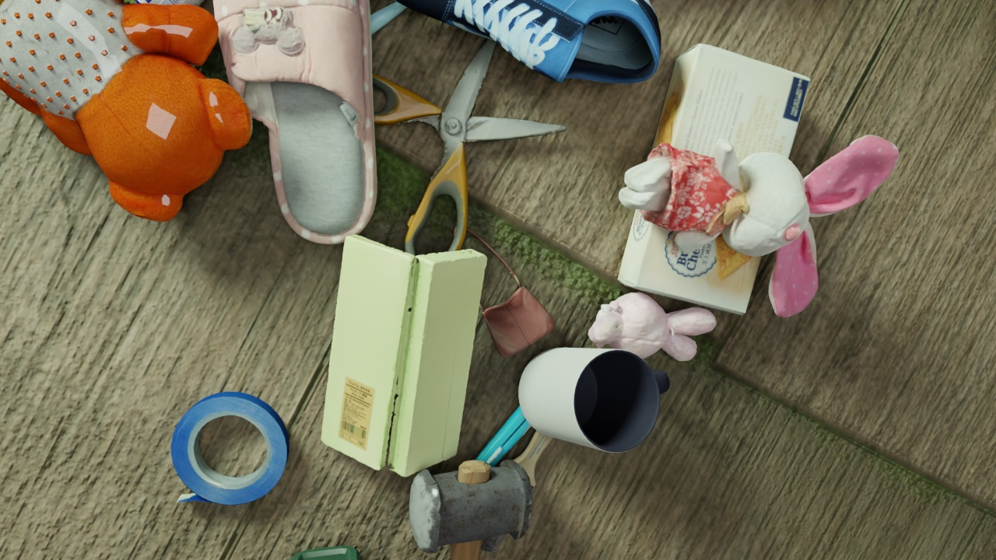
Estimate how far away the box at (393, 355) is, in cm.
57.5
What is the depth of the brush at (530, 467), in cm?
64.0
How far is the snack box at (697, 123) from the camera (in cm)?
61.4
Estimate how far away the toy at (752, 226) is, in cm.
54.7
